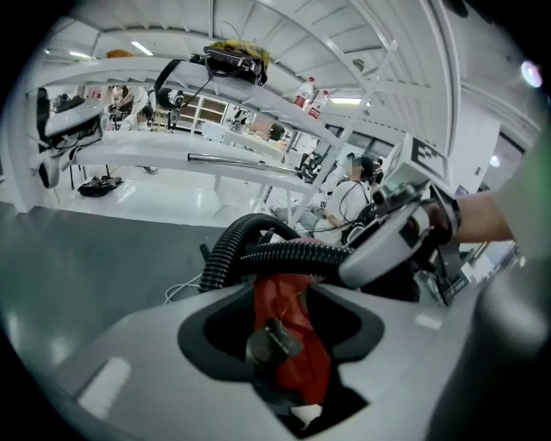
| lens-to-point at x=365, y=319 distance | 4cm |
| range the point at x=212, y=226 to the point at x=304, y=138 | 623cm |
| closer: the point at x=285, y=214 or the point at x=307, y=121 | the point at x=307, y=121 |
